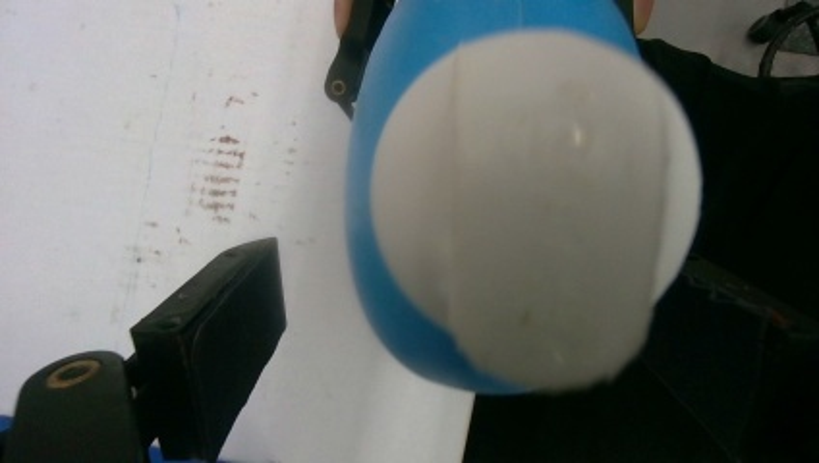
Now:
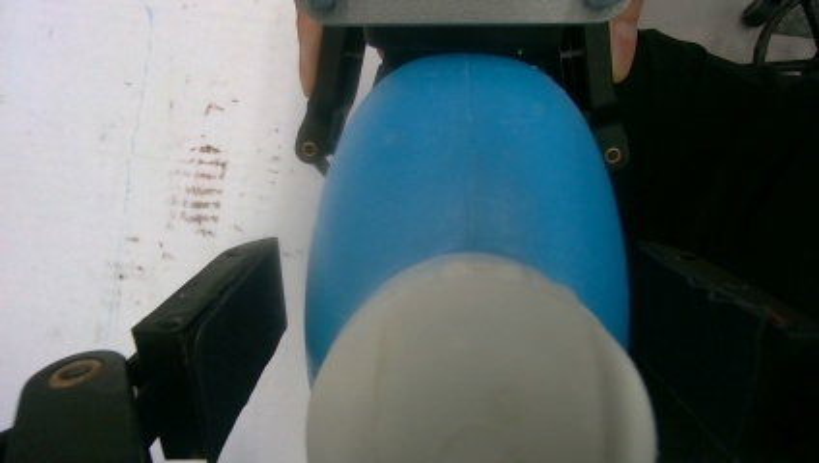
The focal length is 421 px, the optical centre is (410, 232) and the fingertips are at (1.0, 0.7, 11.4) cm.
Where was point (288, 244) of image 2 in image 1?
[299, 233]
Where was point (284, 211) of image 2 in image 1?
[298, 200]
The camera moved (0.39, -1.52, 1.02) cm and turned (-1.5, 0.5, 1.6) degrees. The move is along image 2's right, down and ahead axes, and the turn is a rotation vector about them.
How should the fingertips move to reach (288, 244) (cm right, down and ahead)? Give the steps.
Same point in image 1: (299, 233)
Lens distortion: small
Without the rotation = (299, 233) rotated by (1.5, -0.5, -1.6) degrees = (295, 225)
Shift in y = 225 - 244 = -19 px
Pixels from centre = 225 - 232 = -7 px
Depth = (focal length * move down - pixels from centre * move ahead) / shift = (421 * (-1.52) - (-7) * 1.02) / (-19) = (-639.92 - (-7.14)) / (-19) = -632.78 / (-19) = 33.3 cm
Right of the camera = (x - centre x) * depth / focal length = (288 - 410) * 33.3 / 421 = -9.6 cm
Down from the camera = (y - centre y) * depth / focal length = (244 - 232) * 33.3 / 421 = 0.9 cm
Offset = (right, down, depth) - fingertips = (-9.6, 0.9, 33.3) - (1.0, 0.7, 11.4) = (-10.6, 0.2, 21.9) cm
If I closed now, would that point be between the fingertips? no
